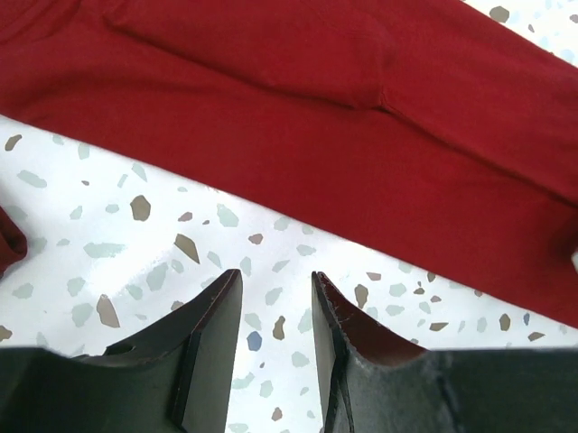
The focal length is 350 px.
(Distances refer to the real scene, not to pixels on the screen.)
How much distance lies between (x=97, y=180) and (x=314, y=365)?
22.2cm

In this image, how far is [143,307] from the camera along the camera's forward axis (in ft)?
0.862

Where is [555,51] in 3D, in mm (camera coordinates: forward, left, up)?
(334, -250, 161)

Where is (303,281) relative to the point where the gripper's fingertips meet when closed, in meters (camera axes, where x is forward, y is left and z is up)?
(0.139, -0.016, -0.027)

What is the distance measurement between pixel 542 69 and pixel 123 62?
36.6 cm

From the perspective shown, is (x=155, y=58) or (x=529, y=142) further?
(x=529, y=142)

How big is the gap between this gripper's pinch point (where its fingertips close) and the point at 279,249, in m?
0.135

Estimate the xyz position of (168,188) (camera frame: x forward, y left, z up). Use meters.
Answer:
(0.265, 0.095, 0.024)

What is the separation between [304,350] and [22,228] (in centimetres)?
22.9

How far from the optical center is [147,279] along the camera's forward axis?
10.36 inches

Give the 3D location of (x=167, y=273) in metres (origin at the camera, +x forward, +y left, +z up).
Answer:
(0.266, 0.096, -0.041)

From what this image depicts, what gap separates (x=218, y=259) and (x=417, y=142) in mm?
194

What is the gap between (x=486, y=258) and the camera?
316 mm

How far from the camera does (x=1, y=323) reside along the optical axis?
0.244 m

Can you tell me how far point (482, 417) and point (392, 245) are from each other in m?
0.277

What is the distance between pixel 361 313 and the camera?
0.318 ft

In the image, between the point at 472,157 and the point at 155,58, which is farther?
the point at 472,157

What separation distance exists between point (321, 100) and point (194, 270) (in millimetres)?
169

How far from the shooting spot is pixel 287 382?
286mm

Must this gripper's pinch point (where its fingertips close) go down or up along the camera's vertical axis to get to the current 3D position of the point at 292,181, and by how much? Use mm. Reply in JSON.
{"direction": "up", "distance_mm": 55}

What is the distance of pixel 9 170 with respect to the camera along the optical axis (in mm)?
243

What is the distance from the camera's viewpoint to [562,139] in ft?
1.086

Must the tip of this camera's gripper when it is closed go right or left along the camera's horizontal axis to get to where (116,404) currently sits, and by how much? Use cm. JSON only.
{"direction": "left", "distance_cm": 1.7}

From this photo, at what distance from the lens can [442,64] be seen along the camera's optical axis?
0.305m

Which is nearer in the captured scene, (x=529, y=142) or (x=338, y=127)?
(x=338, y=127)
